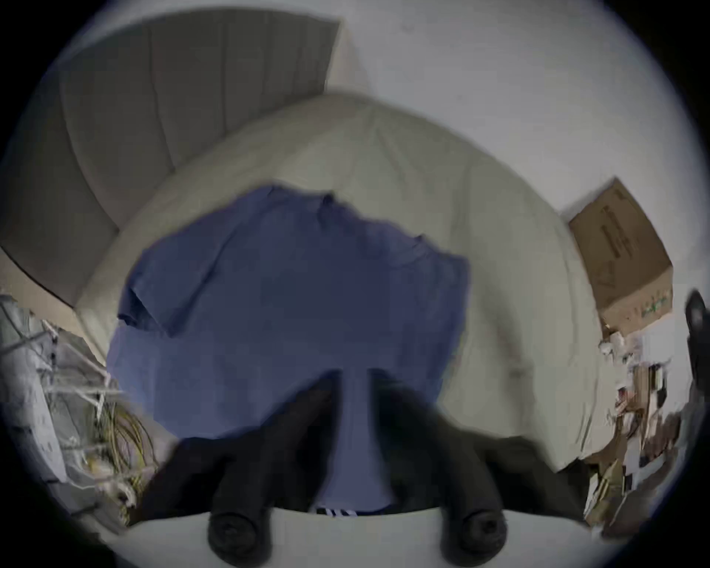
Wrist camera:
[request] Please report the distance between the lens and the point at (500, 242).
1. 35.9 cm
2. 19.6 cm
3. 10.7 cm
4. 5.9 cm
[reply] 1
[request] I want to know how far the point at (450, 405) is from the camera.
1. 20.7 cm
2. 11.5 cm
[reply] 1
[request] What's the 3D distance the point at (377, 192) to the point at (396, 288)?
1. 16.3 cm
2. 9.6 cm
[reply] 1
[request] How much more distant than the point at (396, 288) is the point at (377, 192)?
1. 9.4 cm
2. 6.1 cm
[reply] 2
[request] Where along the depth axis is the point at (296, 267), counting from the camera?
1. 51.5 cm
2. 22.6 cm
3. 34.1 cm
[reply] 2
